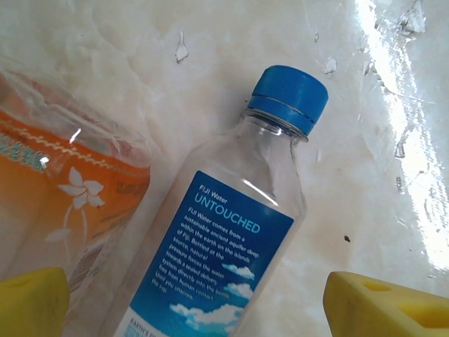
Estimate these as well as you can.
The depth at the orange flowered-label bottle at pixel (43, 172) is 0.101 m.
To aim the arm at the orange flowered-label bottle at pixel (43, 172), jog it 0.051 m left and 0.028 m up.
